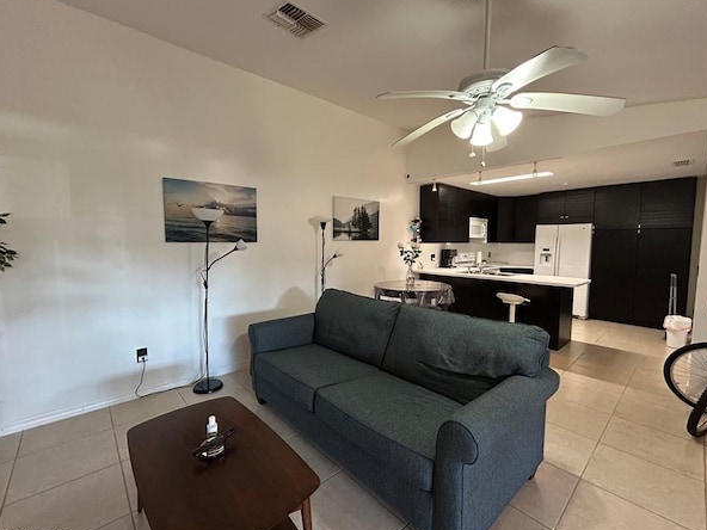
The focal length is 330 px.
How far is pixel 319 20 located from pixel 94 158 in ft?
6.50

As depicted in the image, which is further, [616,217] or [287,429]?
[616,217]

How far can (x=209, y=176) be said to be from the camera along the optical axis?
311cm

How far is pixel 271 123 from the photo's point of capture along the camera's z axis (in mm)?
3488

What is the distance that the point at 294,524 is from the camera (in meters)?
1.45

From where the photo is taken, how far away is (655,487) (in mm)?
1777

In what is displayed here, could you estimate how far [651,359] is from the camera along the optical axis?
371 centimetres

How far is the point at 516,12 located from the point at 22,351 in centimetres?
408

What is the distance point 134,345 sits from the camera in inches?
110

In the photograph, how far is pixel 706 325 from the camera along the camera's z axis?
269 centimetres

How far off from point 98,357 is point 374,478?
7.87ft

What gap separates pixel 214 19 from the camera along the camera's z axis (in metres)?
2.44

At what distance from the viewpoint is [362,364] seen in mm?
2409

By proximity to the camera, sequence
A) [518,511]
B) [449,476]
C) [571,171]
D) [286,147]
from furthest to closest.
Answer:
1. [571,171]
2. [286,147]
3. [518,511]
4. [449,476]

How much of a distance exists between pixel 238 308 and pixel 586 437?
3138 millimetres

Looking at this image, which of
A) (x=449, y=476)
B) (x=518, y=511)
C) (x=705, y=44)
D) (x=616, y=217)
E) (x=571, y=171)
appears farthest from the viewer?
(x=616, y=217)

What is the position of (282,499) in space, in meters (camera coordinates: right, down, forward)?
(-0.26, 0.85, 1.17)

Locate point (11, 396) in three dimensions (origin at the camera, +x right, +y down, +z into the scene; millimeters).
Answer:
(-2403, 928, 2313)

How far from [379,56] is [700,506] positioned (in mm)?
3565

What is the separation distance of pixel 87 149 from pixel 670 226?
7.24 m

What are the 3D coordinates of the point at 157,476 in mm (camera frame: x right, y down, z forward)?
(-769, 831, 1277)

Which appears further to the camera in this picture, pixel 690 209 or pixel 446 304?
pixel 690 209

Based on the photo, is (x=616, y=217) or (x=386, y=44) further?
(x=616, y=217)
